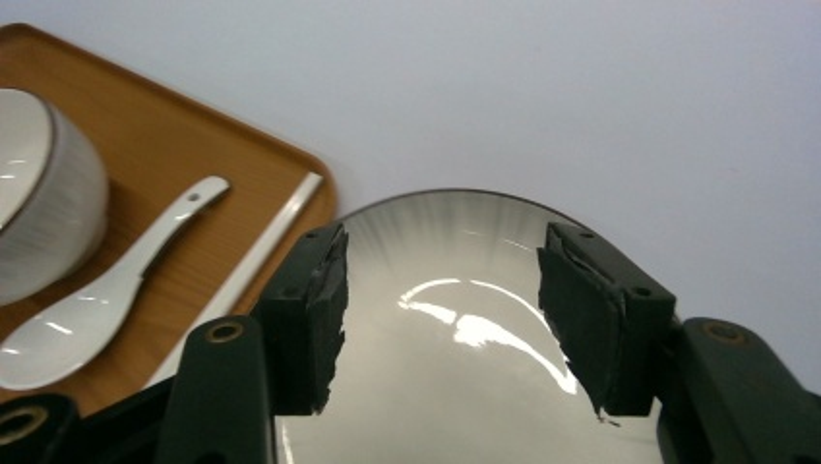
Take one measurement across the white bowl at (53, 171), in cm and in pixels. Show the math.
Physical size ≈ 8.4 cm
Edges: (54, 109), (54, 281)
Size in the image = 281 - 109 = 172 px
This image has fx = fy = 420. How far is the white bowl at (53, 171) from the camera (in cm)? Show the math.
Distance from the camera = focal length · physical size / size in the image = 420 · 8.4 / 172 = 20.5 cm
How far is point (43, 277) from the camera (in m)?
0.20
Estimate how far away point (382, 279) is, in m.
0.20
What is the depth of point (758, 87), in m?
0.23
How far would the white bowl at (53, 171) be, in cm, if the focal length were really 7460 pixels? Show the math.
Distance from the camera = focal length · physical size / size in the image = 7460 · 8.4 / 172 = 364.3 cm
